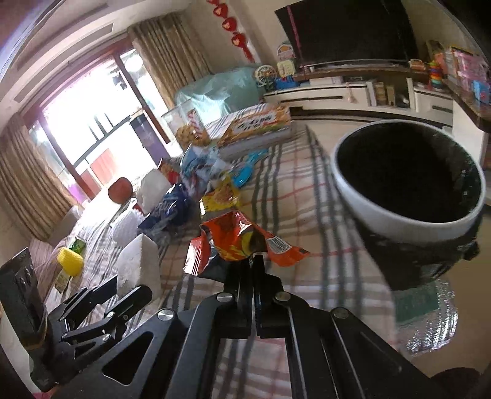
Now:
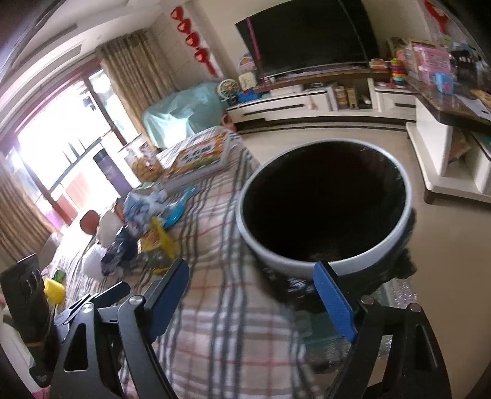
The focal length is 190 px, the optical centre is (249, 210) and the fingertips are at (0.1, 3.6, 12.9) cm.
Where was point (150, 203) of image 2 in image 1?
[215, 158]
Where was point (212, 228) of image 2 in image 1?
[300, 189]
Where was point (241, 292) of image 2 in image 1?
[352, 260]
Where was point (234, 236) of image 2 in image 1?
[333, 197]
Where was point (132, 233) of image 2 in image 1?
[187, 192]
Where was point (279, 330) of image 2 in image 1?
[389, 303]
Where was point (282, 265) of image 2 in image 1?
[399, 223]
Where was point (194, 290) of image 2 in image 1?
[282, 260]
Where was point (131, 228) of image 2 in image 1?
[188, 186]
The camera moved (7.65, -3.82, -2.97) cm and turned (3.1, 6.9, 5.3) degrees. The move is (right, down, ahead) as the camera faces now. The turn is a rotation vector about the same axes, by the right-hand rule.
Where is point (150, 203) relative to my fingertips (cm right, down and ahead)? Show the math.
Match in image 1: (215, 158)
Lens distortion: too large to triangulate
Depth by eye ≈ 27.9 cm
Right of the camera ≈ -16.1 cm
Down from the camera ≈ -1.2 cm
Offset = (right, down, depth) − fingertips = (-16.1, -1.2, 27.9) − (0.1, 3.6, 12.9) = (-16.2, -4.8, 15.0) cm
Would the fingertips close on that exact spot? no
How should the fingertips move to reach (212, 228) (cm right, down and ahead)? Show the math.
Match in image 1: (300, 189)
Lens distortion: small
Without the rotation = (300, 189) rotated by (-3.1, -6.9, -5.3) degrees = (274, 196)
Shift in x = 274 − 212 = 62 px
Pixels from centre = 274 − 249 = 25 px
Depth = (focal length × move right − pixels from centre × move ahead) / shift = (190 × 7.65 − 25 × (-2.97)) / 62 = (1453.5 − (-74.25)) / 62 = 1527.75 / 62 = 24.6 cm
Right of the camera = (x − centre x) × depth / focal length = (212 − 249) × 24.6 / 190 = -4.8 cm
Down from the camera = (y − centre y) × depth / focal length = (228 − 210) × 24.6 / 190 = 2.3 cm
Offset = (right, down, depth) − fingertips = (-4.8, 2.3, 24.6) − (0.1, 3.6, 12.9) = (-4.9, -1.3, 11.7) cm
Would the fingertips close on that exact spot? no
